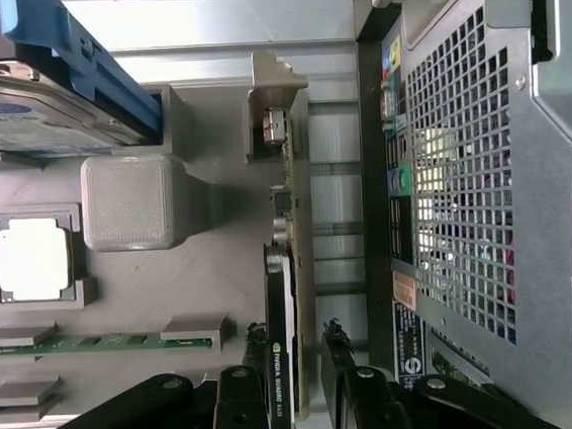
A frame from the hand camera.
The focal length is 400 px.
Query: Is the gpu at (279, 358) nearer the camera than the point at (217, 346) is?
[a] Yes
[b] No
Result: [a]
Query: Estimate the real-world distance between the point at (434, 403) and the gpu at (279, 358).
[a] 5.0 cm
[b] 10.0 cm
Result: [b]
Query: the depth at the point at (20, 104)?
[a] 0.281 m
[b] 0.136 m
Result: [b]
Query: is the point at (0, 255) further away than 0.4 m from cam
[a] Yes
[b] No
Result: [b]
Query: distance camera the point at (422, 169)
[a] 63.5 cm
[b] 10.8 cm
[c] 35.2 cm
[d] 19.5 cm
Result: [d]
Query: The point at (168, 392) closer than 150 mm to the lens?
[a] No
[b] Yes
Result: [b]
